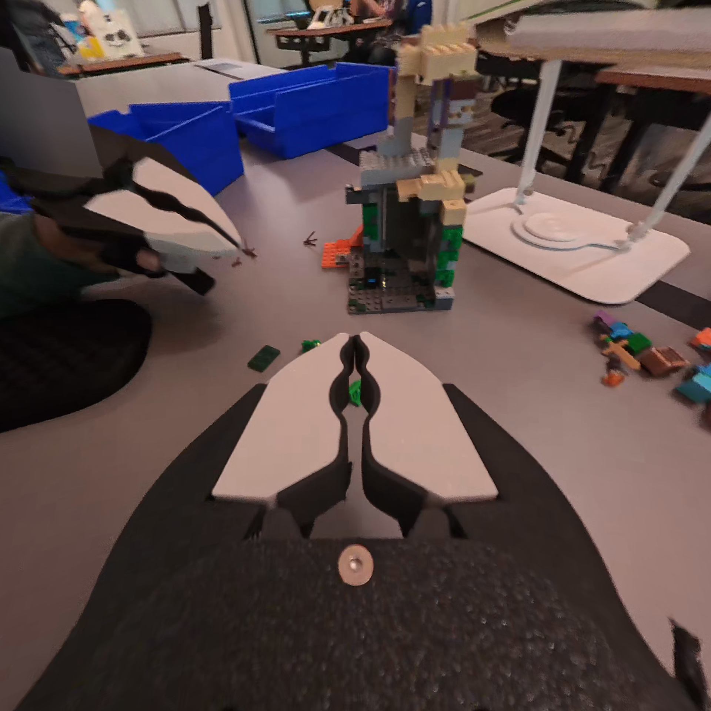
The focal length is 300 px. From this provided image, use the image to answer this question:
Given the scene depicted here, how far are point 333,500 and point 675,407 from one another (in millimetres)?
256

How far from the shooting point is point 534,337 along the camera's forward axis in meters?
0.251

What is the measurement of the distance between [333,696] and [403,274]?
0.308m

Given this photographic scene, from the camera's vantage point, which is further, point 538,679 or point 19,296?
point 19,296

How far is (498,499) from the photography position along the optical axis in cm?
6.3

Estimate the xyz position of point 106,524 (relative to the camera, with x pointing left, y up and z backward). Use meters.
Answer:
(0.149, -0.101, -0.179)

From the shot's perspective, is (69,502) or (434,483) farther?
(69,502)

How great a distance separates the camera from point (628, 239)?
1.012 feet

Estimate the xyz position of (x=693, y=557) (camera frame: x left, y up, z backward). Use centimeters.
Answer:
(-16.9, -10.1, -14.9)

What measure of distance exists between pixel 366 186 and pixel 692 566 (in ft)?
1.119

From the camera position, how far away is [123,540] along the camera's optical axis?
5.6cm

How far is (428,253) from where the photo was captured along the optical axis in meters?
0.296

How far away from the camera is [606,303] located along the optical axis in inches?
10.52

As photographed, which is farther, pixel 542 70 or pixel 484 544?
pixel 542 70

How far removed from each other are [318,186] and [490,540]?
0.550 m

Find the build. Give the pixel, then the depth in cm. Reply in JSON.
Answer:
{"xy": [407, 230], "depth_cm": 32.2}

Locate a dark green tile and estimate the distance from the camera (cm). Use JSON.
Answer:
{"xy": [263, 357], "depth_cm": 25.3}

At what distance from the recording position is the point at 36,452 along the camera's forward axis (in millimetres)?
212

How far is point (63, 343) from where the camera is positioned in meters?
0.258
